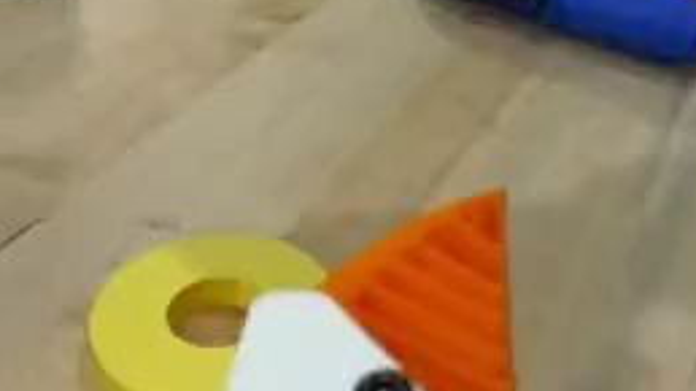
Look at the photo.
Which object has the greater depth, pixel x=624, y=252 or pixel x=435, y=84? -> Pixel x=435, y=84
If I drew a straight line from pixel x=211, y=136 to pixel x=263, y=227, how long would it be (centimetres)? -> 7.5 centimetres
depth from camera for pixel x=219, y=82
In centimetres, please. -> 53.3 centimetres
What depth does the camera see pixel x=263, y=227 at (centimetres)? -> 43.9 centimetres
Which of the two, pixel x=575, y=316 or pixel x=22, y=84, is further from the camera? -> Pixel x=22, y=84
What's the length of the vector from pixel x=22, y=84 to pixel x=575, y=316 (centimetres)? -> 30.2 centimetres
